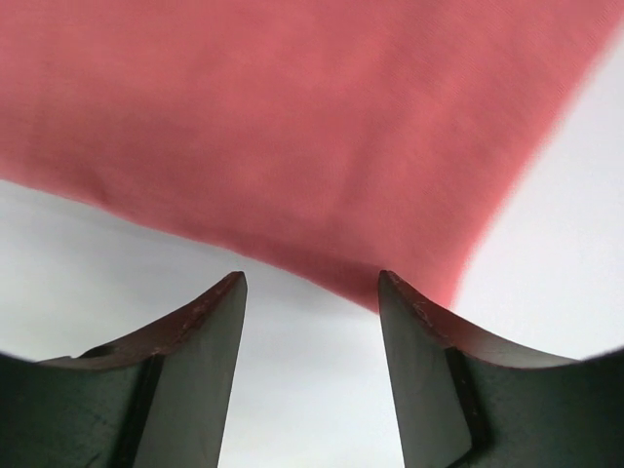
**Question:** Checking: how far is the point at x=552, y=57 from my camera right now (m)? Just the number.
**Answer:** 0.134

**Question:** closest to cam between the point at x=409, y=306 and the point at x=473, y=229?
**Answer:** point at x=409, y=306

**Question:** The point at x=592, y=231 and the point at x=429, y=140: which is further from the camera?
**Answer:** point at x=592, y=231

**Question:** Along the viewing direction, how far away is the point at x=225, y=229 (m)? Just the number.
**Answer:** 0.157

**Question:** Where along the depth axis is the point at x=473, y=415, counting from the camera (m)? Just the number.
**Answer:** 0.062

